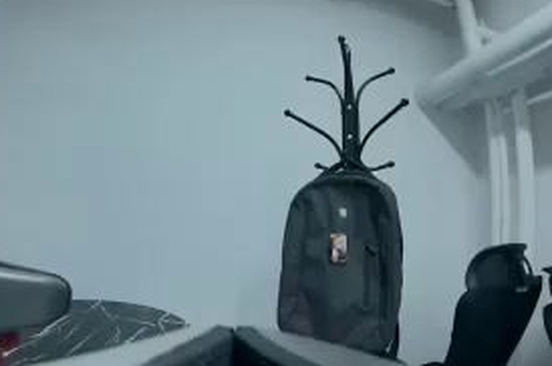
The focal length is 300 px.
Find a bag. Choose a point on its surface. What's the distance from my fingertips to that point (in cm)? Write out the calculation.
Where the fingertips would meet: at (216, 317), depth ~ 10.7 cm
Bag: at (343, 238), depth ~ 73.2 cm
Forward = object depth - fingertip depth = 73.2 - 10.7 = 62.5 cm
Right of the fingertips ~ 28.0 cm
Down from the fingertips ~ 10.8 cm
Straight-line distance = sqrt(forward**2 + right**2 + down**2) = sqrt(62.5**2 + 28.0**2 + 10.8**2) = 69.3 cm
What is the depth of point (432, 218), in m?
1.671
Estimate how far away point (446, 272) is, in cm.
162.5
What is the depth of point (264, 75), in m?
1.664
